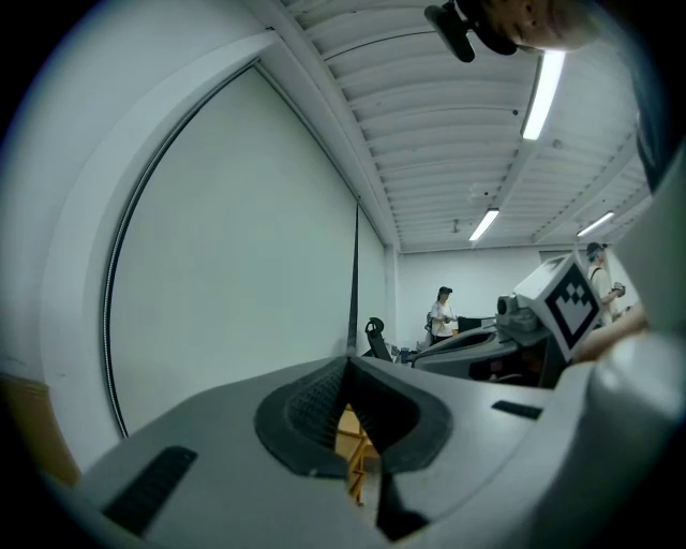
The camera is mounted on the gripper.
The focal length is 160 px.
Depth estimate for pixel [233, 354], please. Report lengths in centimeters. 51.4cm
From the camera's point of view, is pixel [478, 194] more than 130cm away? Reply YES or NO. YES
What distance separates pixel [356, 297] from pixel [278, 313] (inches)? 43.5in
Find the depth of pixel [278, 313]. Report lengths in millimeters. 780mm
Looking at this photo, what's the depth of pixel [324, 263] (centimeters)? 123.7cm
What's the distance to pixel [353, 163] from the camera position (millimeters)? 1510mm
